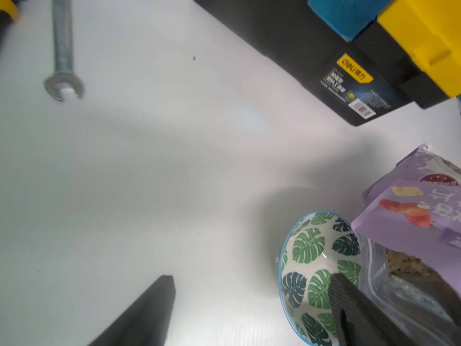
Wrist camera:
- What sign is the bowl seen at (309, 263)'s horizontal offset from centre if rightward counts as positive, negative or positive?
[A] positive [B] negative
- [A] positive
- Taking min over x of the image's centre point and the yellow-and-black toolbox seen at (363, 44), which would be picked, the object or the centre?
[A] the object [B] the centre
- [B] the centre
